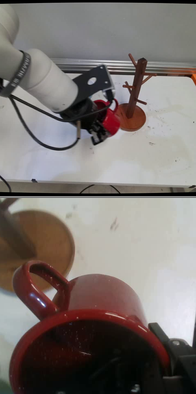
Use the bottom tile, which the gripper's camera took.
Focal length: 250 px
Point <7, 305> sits 40.0cm from the camera.
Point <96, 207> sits 43.4cm from the camera.
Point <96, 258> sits 41.3cm from the camera.
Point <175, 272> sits 40.2cm from the camera.
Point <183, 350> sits 12.8cm from the camera.
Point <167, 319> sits 38.5cm from the camera.
